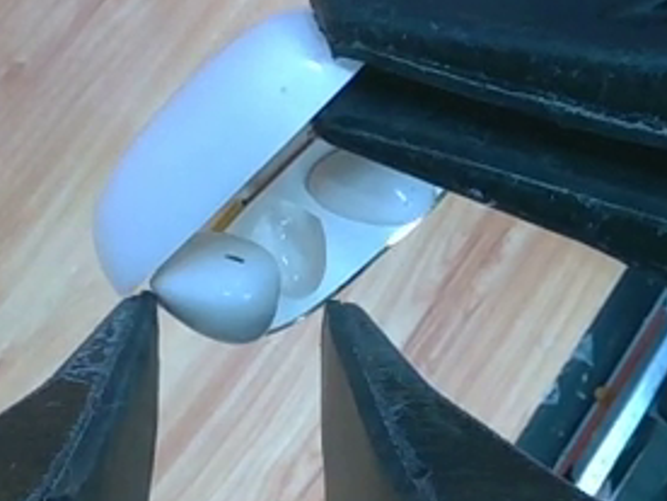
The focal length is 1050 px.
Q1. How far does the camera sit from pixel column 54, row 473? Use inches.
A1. 3.4 inches

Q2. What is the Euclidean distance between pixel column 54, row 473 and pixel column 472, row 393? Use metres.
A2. 0.381 metres

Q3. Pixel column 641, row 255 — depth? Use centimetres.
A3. 12.6 centimetres

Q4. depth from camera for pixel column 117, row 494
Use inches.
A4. 3.8 inches

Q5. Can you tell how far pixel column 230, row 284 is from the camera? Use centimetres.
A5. 14.5 centimetres

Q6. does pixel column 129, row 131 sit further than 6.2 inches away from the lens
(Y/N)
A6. Y

